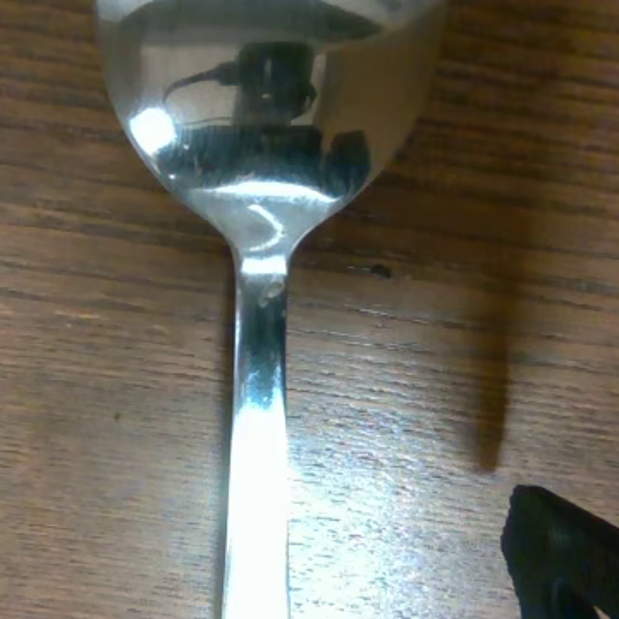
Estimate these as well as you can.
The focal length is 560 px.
how far do the fingers have to go forward to get to the spoon at column 267, row 88
I need it in centimeters. Leave out the unit.
0.6

how far left-right is the spoon at column 267, row 88 relative to the hand
I need it in centimeters. Leave out the unit. Count right as positive.
0.5

